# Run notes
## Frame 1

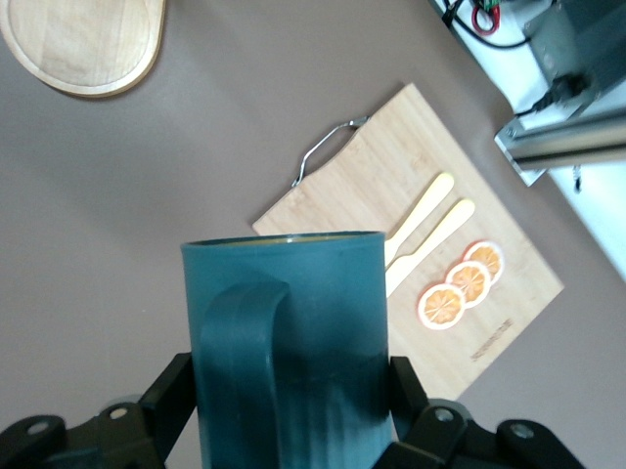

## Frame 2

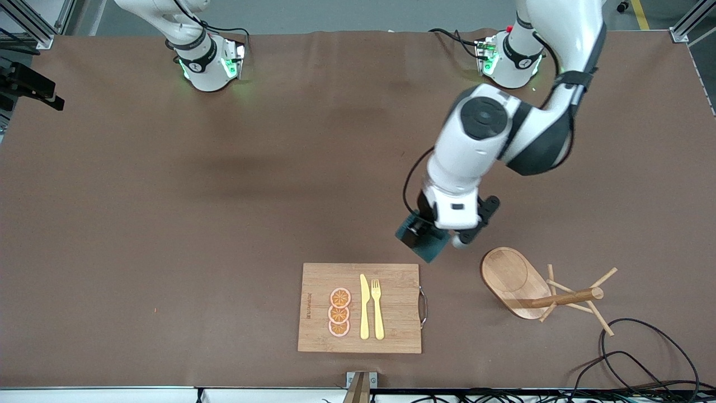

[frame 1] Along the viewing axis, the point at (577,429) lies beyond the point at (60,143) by 6.6 in.
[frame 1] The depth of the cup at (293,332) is 4.5 in.
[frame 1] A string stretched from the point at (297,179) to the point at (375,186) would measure 3.4 in.
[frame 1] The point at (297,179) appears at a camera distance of 16.4 in.
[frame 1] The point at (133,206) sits 15.2 in from the camera.
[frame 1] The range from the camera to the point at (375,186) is 16.6 in.
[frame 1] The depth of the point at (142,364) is 15.8 in.
